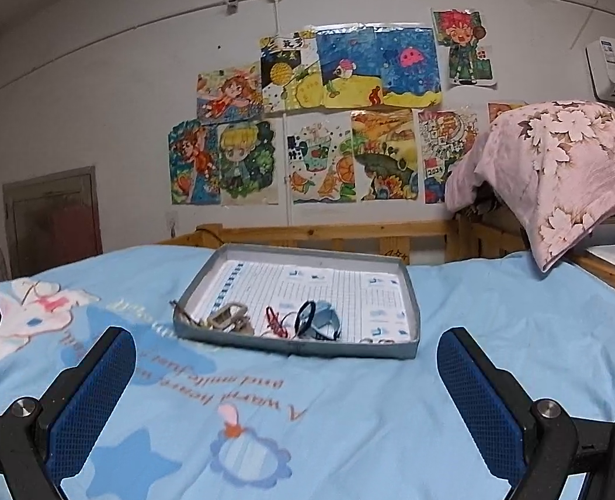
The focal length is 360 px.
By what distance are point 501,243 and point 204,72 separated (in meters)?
1.39

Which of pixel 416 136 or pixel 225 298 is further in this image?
pixel 416 136

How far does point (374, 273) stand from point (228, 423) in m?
0.45

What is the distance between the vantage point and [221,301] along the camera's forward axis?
0.58 m

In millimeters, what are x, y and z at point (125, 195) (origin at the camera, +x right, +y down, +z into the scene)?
(-898, -261, 1610)

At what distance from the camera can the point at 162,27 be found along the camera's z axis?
4.680ft

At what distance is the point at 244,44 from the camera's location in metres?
1.39

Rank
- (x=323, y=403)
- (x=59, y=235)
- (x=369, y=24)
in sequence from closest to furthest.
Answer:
(x=323, y=403) < (x=369, y=24) < (x=59, y=235)

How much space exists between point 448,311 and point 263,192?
3.609 feet

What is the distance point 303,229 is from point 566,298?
110.8 centimetres

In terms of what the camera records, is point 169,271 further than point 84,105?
No

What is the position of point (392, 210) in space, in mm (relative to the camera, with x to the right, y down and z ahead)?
(345, -157, 1430)

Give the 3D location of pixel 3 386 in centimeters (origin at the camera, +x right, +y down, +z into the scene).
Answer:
(-32.8, 15.9, 26.8)

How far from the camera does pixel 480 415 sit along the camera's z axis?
78mm

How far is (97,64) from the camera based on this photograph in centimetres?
151.2

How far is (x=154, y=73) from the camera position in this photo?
147.5 centimetres

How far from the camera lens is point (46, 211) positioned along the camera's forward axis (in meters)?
1.73

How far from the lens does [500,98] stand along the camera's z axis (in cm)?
127.0

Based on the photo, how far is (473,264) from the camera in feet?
2.19

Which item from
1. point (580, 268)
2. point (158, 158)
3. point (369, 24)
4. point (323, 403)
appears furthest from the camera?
point (158, 158)

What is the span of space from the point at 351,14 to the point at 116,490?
165.6cm

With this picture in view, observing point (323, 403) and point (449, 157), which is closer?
point (323, 403)

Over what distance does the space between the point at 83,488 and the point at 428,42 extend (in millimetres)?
1659
